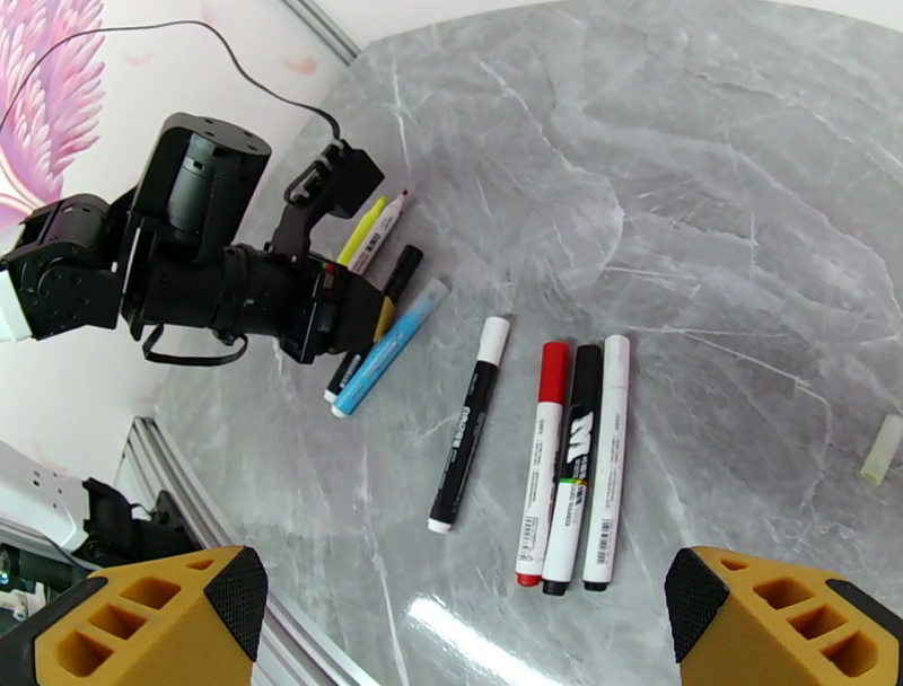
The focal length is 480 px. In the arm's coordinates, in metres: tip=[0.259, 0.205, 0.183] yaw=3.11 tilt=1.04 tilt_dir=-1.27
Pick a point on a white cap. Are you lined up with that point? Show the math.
White cap: at (493, 340)
Spot straight below the gripper: (630, 566)
Gap right in the image ≈ -0.073 m
Gap up in the image ≈ 0.151 m
Image right, in the arm's axes = (cos(yaw), sin(yaw)) = (cos(3.11), sin(3.11)) = (-1.000, 0.032)
Image up, in the arm's axes = (-sin(yaw), cos(yaw)) = (-0.032, -1.000)
Move = gap right × image right + gap up × image up = -0.073 × (-1.000, 0.032) + 0.151 × (-0.032, -1.000) = (0.068, -0.153) m
Goal = tip + move = (0.259, 0.205) + (0.068, -0.153) = (0.327, 0.052) m
Distance to move = √(0.068² + (-0.153)²) = 0.167 m
Lined up (within 0.02 m)? 0.167 ≥ 0.02, so no
